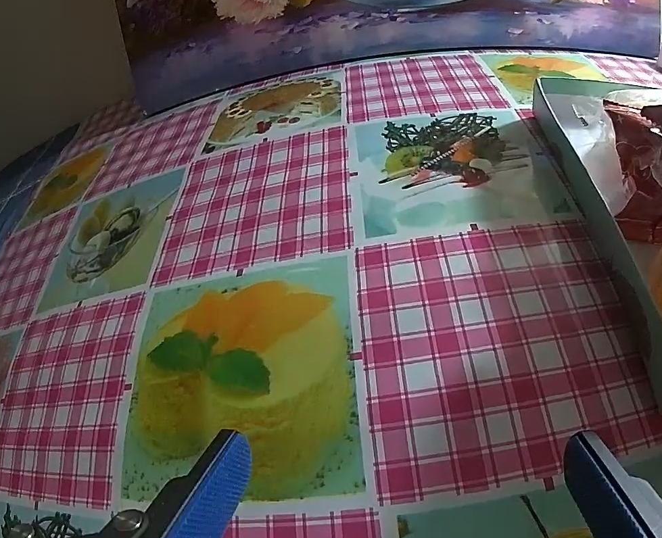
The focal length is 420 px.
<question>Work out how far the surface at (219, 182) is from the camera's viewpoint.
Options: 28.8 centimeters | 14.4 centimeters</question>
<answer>28.8 centimeters</answer>
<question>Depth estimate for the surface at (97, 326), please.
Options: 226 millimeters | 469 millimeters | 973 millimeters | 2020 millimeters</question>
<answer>226 millimeters</answer>
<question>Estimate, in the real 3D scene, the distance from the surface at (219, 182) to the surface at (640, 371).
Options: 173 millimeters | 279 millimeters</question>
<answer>279 millimeters</answer>
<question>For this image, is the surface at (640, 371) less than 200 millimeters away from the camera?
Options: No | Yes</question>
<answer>Yes</answer>
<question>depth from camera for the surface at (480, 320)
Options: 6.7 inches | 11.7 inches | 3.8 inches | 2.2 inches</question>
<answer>6.7 inches</answer>
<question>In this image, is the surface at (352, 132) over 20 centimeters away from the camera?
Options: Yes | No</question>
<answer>Yes</answer>
